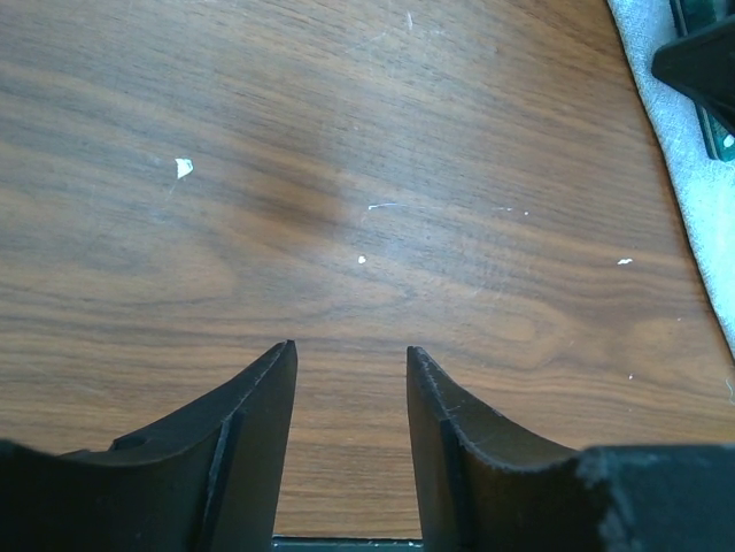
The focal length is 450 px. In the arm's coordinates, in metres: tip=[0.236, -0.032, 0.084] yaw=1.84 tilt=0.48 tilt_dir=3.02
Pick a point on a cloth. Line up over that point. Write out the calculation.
Cloth: pixel (703, 181)
Where the gripper would land: (325, 270)
Offset right in the picture: about 0.202 m
Offset up in the picture: about 0.038 m
Picture right, in the arm's axes = (cos(yaw), sin(yaw)) = (cos(1.84), sin(1.84)) = (-0.266, 0.964)
Picture up, in the arm's axes = (-sin(yaw), cos(yaw)) = (-0.964, -0.266)
Move = offset right * picture right + offset up * picture up = 0.202 * (-0.266, 0.964) + 0.038 * (-0.964, -0.266) = (-0.090, 0.185) m
Target = tip + move = (0.236, -0.032) + (-0.090, 0.185) = (0.146, 0.153) m
Length of the move = sqrt((-0.090)^2 + 0.185^2) = 0.206 m
Lined up before moving (within 0.02 m)? 0.206 >= 0.02, so no
